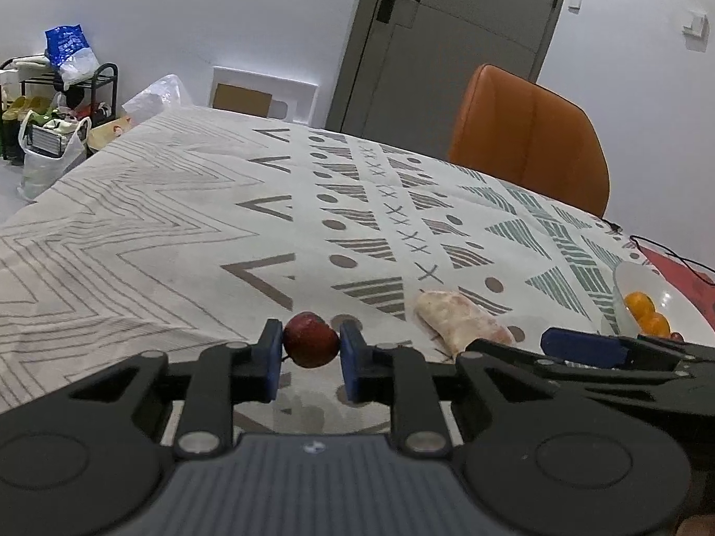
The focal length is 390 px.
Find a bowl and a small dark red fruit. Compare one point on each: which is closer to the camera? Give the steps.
Bowl: pixel (630, 278), depth: about 29.9 cm
Small dark red fruit: pixel (309, 341), depth: about 13.3 cm
Compare the depths: 13.3 < 29.9
Closer: small dark red fruit
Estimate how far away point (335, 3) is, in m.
1.387
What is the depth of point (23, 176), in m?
1.317
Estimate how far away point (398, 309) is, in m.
0.236
